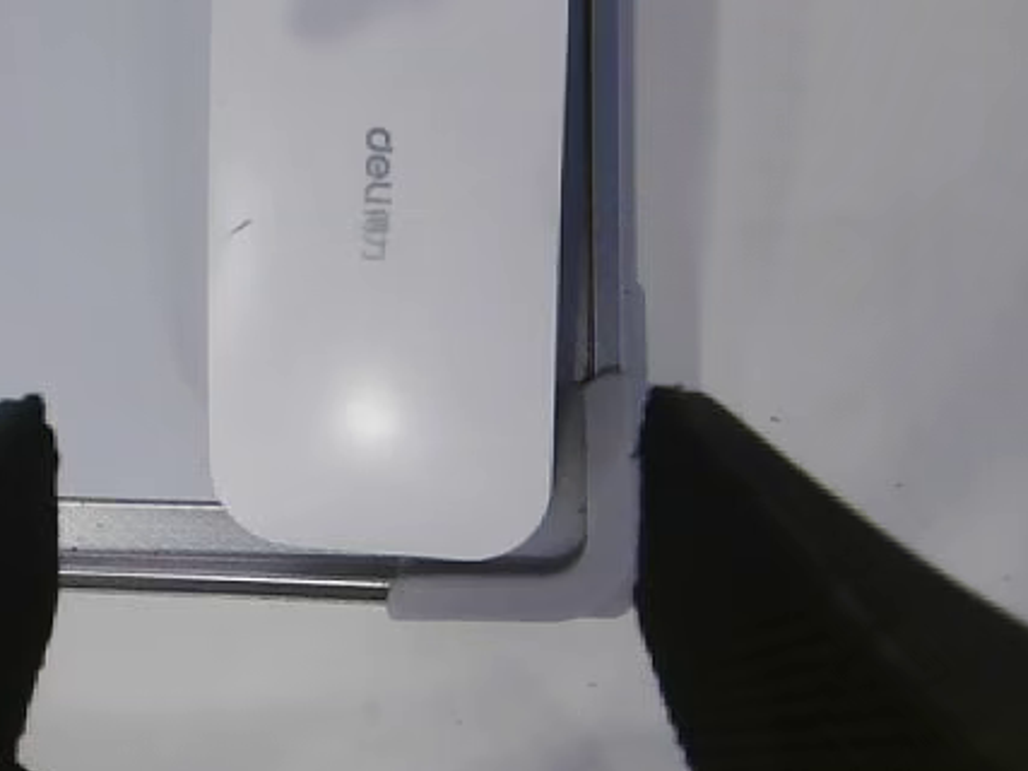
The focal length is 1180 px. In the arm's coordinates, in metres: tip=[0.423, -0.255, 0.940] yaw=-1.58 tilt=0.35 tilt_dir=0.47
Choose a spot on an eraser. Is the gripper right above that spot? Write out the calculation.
Eraser: pixel (388, 184)
Where the gripper would land: (412, 313)
Error right in the picture ≈ -0.004 m
Error up in the picture ≈ 0.022 m
Picture right, in the arm's axes = (cos(yaw), sin(yaw)) = (cos(-1.58), sin(-1.58)) = (-0.009, -1.000)
Picture up, in the arm's axes = (-sin(yaw), cos(yaw)) = (1.000, -0.009)
Move = error right * picture right + error up * picture up = -0.004 * (-0.009, -1.000) + 0.022 * (1.000, -0.009) = (0.022, 0.004) m
Goal = tip + move = (0.423, -0.255) + (0.022, 0.004) = (0.445, -0.251) m
Distance to move = sqrt(0.022^2 + 0.004^2) = 0.022 m
Lined up (within 0.02 m)? 0.022 >= 0.02, so no
